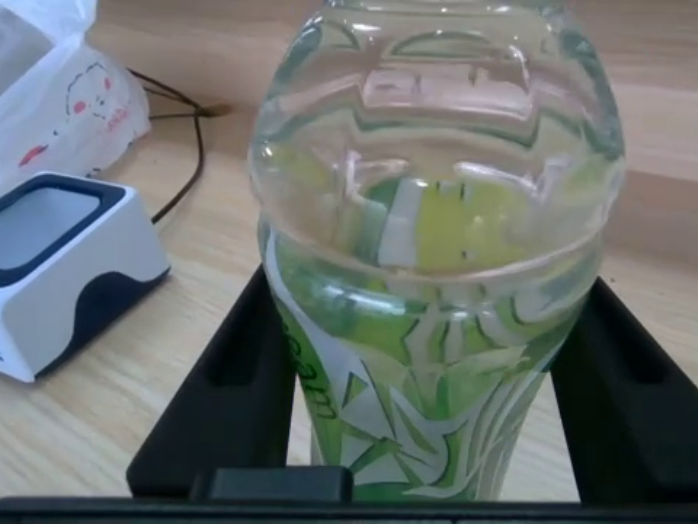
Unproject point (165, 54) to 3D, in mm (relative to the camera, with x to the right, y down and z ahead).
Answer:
(-259, -295, 700)

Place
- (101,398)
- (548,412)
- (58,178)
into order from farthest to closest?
(58,178) → (101,398) → (548,412)

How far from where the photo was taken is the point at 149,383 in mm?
284

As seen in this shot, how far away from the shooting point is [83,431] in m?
0.263

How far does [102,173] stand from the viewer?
0.510 metres

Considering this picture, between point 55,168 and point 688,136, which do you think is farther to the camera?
point 55,168

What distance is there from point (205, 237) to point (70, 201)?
0.328ft

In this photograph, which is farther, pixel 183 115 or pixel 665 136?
pixel 183 115

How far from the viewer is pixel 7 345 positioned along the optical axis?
274 mm

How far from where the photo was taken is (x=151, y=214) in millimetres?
437

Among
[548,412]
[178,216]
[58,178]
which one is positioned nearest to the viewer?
[548,412]

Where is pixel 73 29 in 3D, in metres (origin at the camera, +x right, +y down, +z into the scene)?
(-0.237, -0.201, 0.432)

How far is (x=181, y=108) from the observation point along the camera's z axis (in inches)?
25.53

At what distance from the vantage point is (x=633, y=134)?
0.380 metres

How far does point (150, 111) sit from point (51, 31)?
20.3 cm

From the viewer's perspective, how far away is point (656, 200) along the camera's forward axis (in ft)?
1.180

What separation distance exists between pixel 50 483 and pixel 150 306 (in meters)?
0.124

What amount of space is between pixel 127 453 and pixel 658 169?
1.409ft

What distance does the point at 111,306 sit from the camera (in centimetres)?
31.9

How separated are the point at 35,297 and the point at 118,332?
5.7 cm

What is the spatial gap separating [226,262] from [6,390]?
150 mm

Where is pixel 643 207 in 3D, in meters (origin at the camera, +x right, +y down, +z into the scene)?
(0.228, -0.042, 0.354)
